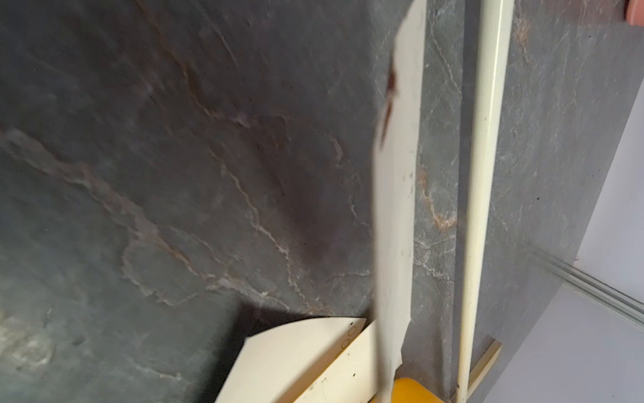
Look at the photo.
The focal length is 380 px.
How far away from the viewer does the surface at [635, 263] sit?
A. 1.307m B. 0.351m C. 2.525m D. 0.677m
D.
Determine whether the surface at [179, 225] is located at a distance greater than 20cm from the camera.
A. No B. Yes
A.
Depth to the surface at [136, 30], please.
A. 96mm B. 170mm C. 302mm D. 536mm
A.
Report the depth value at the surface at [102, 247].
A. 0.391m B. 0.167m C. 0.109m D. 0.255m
C.
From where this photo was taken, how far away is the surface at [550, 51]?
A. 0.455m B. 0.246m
B.
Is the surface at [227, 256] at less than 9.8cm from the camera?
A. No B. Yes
A.
